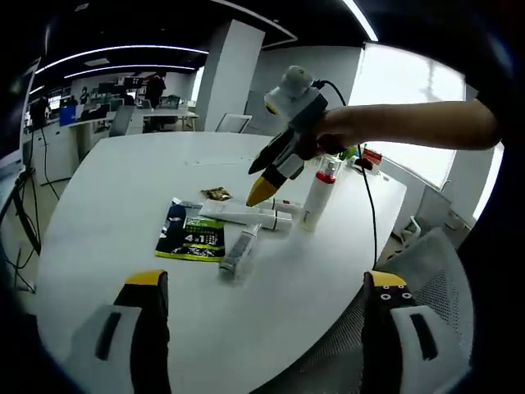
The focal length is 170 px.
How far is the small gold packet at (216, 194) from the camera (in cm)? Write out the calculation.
Real size ≈ 7.0 cm
Edge pixels: (203, 194), (230, 194)
Size in pixels = 230 - 203 = 27 px
Distance = focal length × real size / size in pixels = 170 × 7.0 / 27 = 44.1 cm
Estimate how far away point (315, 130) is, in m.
0.214
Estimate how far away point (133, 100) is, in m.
2.533
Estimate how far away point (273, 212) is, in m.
0.362
